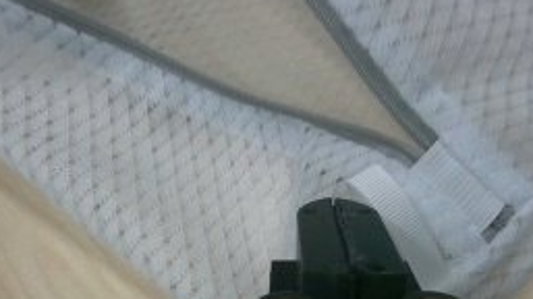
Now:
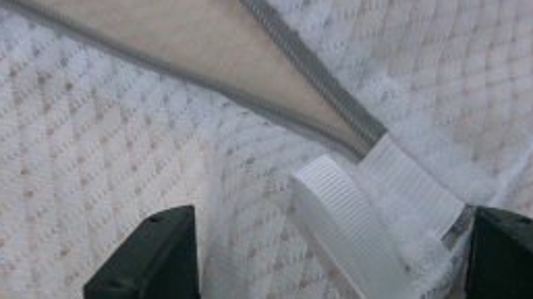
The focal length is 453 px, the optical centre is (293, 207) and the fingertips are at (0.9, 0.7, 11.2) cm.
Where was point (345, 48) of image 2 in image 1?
[408, 65]
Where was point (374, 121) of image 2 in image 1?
[428, 129]
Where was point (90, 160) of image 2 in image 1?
[203, 176]
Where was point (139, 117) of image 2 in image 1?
[240, 142]
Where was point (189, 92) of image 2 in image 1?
[279, 121]
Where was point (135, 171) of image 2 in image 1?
[237, 184]
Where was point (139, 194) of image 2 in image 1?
[240, 202]
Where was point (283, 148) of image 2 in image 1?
[349, 160]
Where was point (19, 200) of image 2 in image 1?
[156, 205]
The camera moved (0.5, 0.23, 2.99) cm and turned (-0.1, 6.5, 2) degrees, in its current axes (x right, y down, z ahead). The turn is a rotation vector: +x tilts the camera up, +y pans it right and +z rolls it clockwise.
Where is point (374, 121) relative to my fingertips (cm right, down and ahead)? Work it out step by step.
Match in image 1: (428, 129)
Lens distortion: small
Corrected for the turn = (428, 129) rotated by (0.1, -6.5, -2) degrees = (371, 127)
Disparity in y = 127 − 121 = 6 px, too small to triangulate
Depth ≈ 10.5 cm
Right of the camera = (x − centre x) × depth ÷ focal length = (374 − 293) × 10.5 ÷ 453 = 1.9 cm
Down from the camera = (y − centre y) × depth ÷ focal length = (121 − 207) × 10.5 ÷ 453 = -2.0 cm
From the fingertips = (right, down, depth) − fingertips = (1.9, -2.0, 10.5) − (0.9, 0.7, 11.2) = (1.0, -2.7, -0.7) cm
Would closing now pinch that exact spot? no
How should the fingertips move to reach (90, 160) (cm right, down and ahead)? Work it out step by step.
Match in image 1: (203, 176)
Lens distortion: small
Corrected for the turn = (203, 176) rotated by (0.1, -6.5, -2) degrees = (147, 178)
Disparity in x = 147 − 90 = 57 px
Pixels from centre = 147 − 293 = -146 px
Depth = (focal length × move right − pixels from centre × move ahead) ÷ disparity = (453 × 0.5 − (-146) × 2.99) ÷ 57 = (226.5 − (-436.54)) ÷ 57 = 663.04 ÷ 57 = 11.6 cm
Right of the camera = (x − centre x) × depth ÷ focal length = (90 − 293) × 11.6 ÷ 453 = -5.2 cm
Down from the camera = (y − centre y) × depth ÷ focal length = (160 − 207) × 11.6 ÷ 453 = -1.2 cm
From the fingertips = (right, down, depth) − fingertips = (-5.2, -1.2, 11.6) − (0.9, 0.7, 11.2) = (-6.1, -1.9, 0.4) cm
Would closing now pinch that exact spot? no
